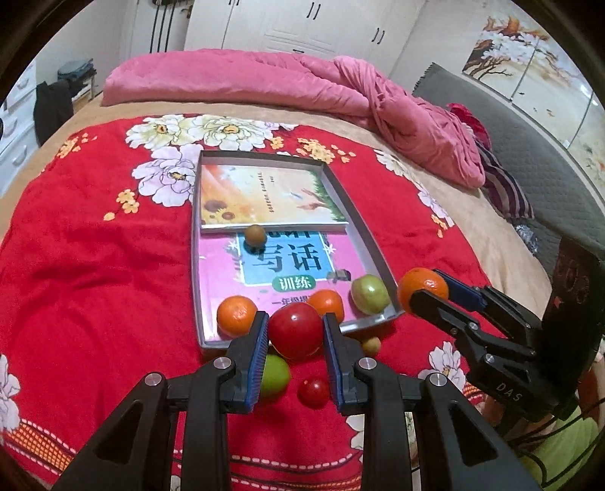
Does the red tomato at 297,326 fail to be nearer the camera than the green fruit at 368,290?
No
Is it true that the red tomato at 297,326 is closer to the camera than the green fruit at 368,290?
Yes
